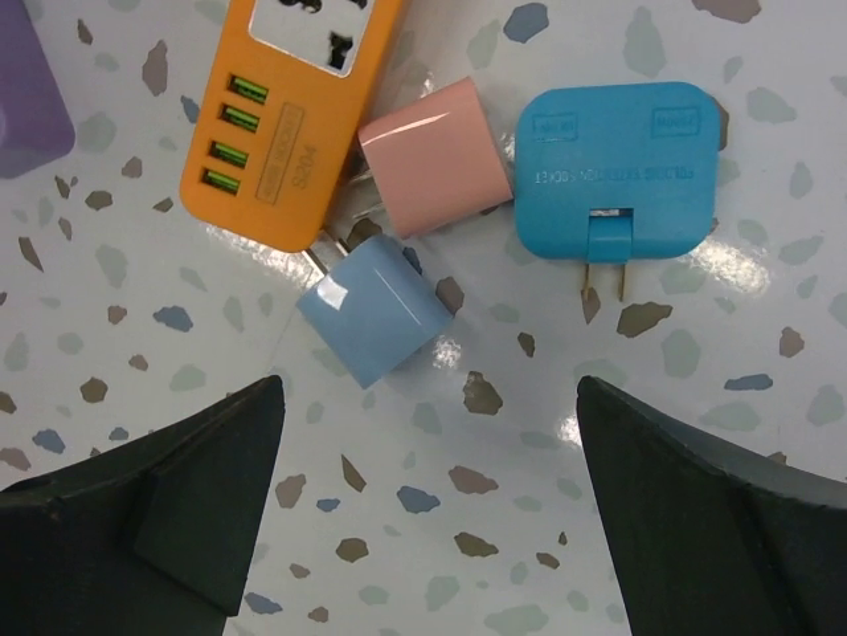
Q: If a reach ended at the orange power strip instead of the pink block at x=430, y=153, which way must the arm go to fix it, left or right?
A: Right
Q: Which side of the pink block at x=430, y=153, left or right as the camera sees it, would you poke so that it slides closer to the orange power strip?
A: Right
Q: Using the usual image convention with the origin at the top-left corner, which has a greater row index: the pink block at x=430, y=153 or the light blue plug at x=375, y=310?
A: The light blue plug
